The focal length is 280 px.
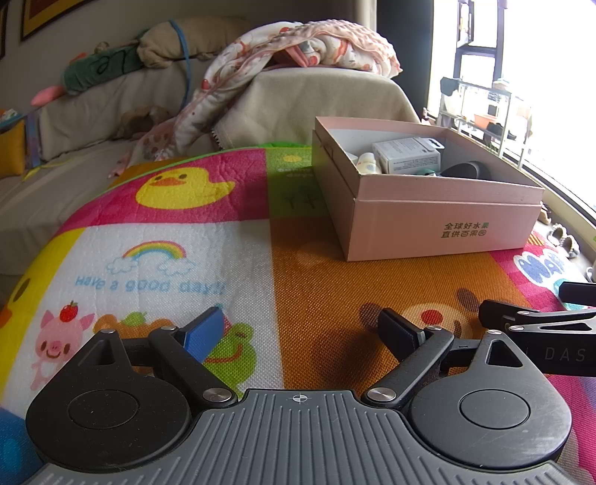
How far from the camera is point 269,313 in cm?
16.4

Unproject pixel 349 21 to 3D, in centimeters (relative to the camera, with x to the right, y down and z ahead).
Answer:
(14.4, -63.4, 59.0)

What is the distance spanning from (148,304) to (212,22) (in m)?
1.093

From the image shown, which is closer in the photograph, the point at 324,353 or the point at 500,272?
the point at 324,353

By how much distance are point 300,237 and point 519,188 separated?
7.70 inches

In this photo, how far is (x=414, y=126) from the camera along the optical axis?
13.03 inches

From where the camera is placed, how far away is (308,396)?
6.1 centimetres

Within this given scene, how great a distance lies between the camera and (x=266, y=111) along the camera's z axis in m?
0.409

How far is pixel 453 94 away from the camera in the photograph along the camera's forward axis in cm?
201.7

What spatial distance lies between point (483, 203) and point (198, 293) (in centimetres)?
22.0

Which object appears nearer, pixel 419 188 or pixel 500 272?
pixel 419 188

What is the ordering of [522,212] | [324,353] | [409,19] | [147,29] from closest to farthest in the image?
[324,353], [522,212], [409,19], [147,29]

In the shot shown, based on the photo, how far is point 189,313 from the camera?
0.528 ft

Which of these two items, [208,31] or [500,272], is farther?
[208,31]

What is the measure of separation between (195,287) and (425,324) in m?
0.152

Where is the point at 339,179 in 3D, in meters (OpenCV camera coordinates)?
(0.031, -0.052, 0.211)

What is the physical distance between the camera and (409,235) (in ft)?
0.629

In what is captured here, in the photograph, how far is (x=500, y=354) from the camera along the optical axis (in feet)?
0.236

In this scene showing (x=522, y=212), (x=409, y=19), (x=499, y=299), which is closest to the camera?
(x=499, y=299)

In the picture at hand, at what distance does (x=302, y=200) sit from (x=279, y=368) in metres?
0.181

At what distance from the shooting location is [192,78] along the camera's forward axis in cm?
84.9

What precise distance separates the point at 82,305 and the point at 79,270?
44 mm

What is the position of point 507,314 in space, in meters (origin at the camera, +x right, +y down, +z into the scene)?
(0.122, 0.040, 0.126)
